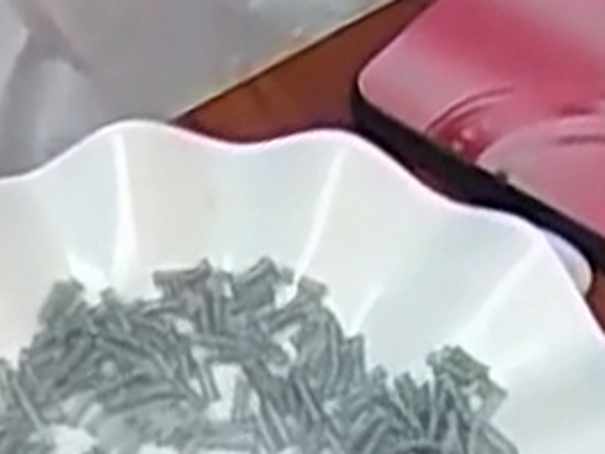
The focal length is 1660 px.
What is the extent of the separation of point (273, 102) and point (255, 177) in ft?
0.185

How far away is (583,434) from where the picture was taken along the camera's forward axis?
33.2 centimetres

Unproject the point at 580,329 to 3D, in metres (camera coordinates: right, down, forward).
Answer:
(0.058, 0.021, 0.349)

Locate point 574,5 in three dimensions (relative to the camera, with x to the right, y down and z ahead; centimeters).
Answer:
(6.9, -5.6, 42.5)

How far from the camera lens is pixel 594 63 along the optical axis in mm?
409

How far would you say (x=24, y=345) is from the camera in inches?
14.09

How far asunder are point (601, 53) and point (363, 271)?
9.0cm

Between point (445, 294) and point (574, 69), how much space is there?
0.079m

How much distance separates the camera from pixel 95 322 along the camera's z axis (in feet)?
1.188

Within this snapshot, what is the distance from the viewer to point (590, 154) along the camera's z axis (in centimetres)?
39.2

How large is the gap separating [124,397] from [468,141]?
0.103 meters

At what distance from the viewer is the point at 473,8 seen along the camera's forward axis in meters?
0.427

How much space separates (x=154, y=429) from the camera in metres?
0.350

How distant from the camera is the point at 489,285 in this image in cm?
36.0

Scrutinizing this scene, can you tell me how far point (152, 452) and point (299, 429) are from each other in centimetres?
3.1

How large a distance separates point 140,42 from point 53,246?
0.342 metres

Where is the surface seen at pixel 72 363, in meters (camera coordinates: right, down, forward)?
(-0.050, 0.029, 0.358)

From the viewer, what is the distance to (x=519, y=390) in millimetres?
345
